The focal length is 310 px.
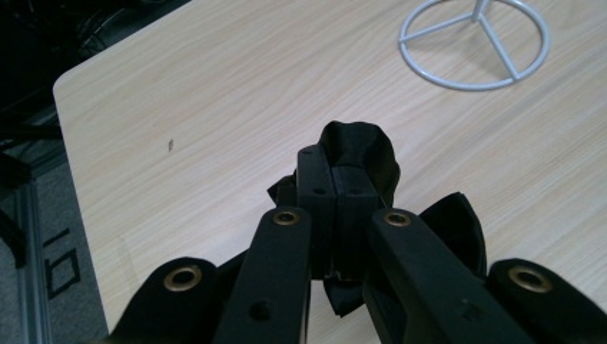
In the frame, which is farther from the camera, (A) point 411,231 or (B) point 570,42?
(B) point 570,42

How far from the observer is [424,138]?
0.281 metres

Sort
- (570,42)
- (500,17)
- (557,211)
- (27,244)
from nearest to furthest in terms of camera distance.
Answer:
1. (557,211)
2. (570,42)
3. (500,17)
4. (27,244)

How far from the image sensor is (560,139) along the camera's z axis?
0.258 m

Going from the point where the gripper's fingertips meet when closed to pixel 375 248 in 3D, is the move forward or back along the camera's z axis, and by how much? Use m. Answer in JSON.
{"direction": "back", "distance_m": 0.037}

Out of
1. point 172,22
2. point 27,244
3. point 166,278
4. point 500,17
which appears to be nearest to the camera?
point 166,278

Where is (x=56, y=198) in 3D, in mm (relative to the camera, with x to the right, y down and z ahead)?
(-977, 103, 1218)

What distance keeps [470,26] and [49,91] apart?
1.680 metres

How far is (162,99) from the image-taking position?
1.204 feet

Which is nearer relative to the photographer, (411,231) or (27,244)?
(411,231)

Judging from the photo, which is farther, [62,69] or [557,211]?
[62,69]

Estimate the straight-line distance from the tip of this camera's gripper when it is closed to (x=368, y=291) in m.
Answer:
0.042

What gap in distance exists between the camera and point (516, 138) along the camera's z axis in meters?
0.265

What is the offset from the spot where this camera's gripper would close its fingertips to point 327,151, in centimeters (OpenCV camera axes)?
(0.0, -1.0, 1.4)

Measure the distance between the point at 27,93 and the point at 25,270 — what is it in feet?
2.441

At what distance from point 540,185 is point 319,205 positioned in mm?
242

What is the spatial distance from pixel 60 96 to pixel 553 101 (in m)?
0.561

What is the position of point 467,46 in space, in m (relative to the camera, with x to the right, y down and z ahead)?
(0.168, -0.129, 0.318)

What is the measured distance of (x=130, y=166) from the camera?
33.1 cm

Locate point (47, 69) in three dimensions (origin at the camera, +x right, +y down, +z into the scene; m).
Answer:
(-1.101, -0.442, 1.327)

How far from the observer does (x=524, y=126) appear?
0.881 feet

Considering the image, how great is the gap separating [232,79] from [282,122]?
0.305 ft

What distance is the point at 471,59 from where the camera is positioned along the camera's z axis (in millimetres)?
309

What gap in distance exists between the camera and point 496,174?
0.836 feet

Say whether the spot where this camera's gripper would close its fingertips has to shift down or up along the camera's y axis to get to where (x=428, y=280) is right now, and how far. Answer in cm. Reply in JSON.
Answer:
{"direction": "down", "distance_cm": 1.8}

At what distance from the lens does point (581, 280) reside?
0.213 meters

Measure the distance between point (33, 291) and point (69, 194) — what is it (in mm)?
358
